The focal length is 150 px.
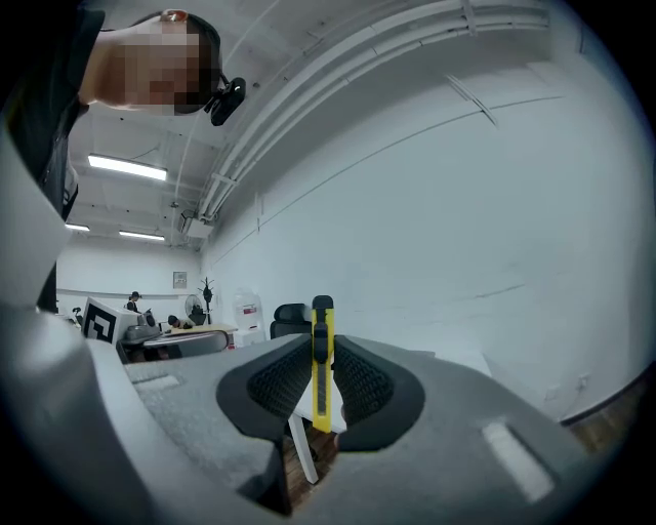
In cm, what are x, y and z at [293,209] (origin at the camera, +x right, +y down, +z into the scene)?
(-30.6, -49.6, 148.8)

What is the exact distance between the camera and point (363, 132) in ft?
3.508

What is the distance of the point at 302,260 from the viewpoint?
53.22 inches

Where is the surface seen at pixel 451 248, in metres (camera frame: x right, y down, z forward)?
(0.697, -0.058, 0.706)

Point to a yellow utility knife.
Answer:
(322, 354)

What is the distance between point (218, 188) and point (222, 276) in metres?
1.559

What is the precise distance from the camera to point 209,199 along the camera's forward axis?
1.895 m

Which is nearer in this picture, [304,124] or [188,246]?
[304,124]

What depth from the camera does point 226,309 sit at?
2428 mm

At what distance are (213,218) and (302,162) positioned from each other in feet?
7.833

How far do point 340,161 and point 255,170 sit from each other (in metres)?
1.656

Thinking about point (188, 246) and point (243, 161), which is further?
point (188, 246)

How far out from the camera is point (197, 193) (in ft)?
7.468

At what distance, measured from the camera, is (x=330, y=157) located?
1.258m

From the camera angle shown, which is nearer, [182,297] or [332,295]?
[332,295]

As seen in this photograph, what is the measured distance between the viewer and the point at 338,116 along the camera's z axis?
1240 mm

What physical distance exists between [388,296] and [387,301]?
3.3cm

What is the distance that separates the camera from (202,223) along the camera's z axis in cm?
251.5
